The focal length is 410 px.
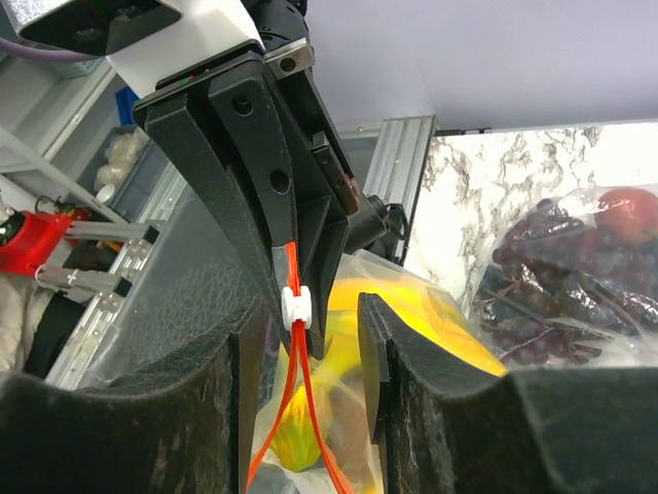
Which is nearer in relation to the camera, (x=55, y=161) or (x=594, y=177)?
(x=594, y=177)

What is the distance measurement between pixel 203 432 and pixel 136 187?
2298mm

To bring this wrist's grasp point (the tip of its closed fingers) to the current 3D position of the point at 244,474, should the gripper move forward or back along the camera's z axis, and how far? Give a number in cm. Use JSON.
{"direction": "back", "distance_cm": 4.9}

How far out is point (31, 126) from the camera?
1.88m

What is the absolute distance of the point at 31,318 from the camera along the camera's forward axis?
2.986 feet

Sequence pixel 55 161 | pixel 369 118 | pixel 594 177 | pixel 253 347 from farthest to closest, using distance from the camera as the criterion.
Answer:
pixel 55 161 > pixel 369 118 > pixel 594 177 > pixel 253 347

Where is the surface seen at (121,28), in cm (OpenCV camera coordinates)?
(-7.5, -7.9, 14.3)

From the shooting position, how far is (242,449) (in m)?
0.10

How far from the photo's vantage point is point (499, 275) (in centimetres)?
42.3

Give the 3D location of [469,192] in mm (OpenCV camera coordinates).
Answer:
(200, -81, 584)

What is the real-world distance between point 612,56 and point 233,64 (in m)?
0.57

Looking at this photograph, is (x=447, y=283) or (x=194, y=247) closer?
(x=447, y=283)

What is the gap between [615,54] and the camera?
0.51 metres

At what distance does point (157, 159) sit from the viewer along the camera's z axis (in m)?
2.22

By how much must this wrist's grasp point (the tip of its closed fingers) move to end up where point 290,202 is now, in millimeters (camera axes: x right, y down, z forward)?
(-10, -37, 18)

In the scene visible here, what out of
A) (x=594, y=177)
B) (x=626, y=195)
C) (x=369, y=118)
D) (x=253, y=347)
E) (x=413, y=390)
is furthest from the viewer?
(x=369, y=118)

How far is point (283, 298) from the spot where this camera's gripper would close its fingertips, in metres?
0.03

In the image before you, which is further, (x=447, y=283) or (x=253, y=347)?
(x=447, y=283)

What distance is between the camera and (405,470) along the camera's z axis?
0.07m

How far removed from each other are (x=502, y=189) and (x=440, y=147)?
13.2 cm

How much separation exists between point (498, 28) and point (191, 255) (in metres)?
0.60

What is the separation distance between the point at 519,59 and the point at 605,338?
39.1 cm

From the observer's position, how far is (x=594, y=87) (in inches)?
21.89

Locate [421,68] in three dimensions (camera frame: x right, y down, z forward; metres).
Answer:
(0.138, -0.276, 0.616)

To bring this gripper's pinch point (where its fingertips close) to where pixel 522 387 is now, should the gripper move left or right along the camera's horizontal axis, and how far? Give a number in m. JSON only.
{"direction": "right", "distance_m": 0.023}

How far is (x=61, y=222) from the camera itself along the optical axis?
886 millimetres

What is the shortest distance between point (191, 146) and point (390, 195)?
19.71 inches
